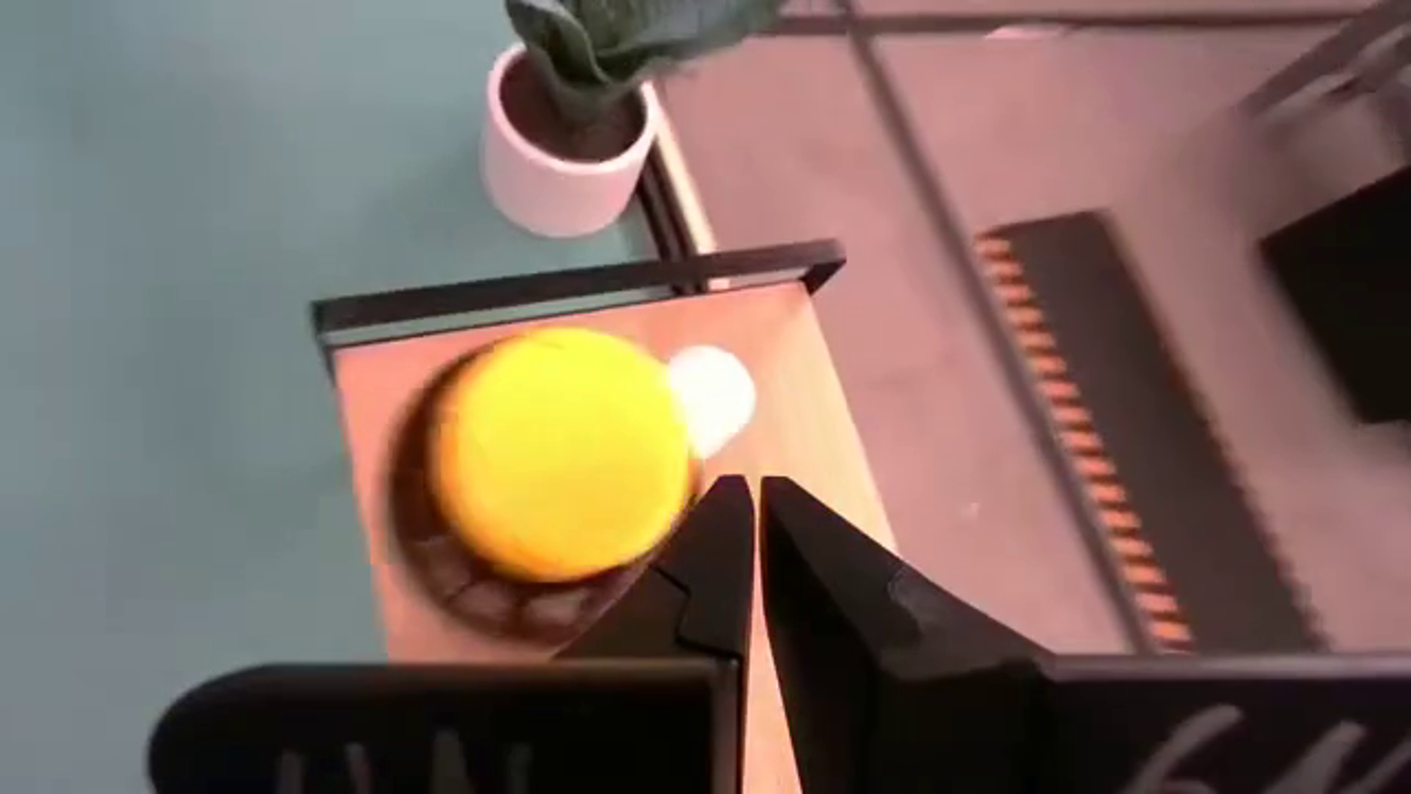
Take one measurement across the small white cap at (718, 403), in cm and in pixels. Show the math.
True size ≈ 3.2 cm
Edges: (700, 347), (731, 439)
Size in the image = sqrt((731 - 700)^2 + (439 - 347)^2) = 97 px
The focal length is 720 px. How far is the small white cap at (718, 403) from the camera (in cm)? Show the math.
Distance = focal length * true size / size in the image = 720 * 3.2 / 97 = 23.8 cm
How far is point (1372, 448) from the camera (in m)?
2.052
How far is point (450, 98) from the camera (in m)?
0.480
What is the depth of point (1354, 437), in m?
2.042
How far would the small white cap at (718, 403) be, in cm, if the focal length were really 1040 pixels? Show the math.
Distance = focal length * true size / size in the image = 1040 * 3.2 / 97 = 34.3 cm
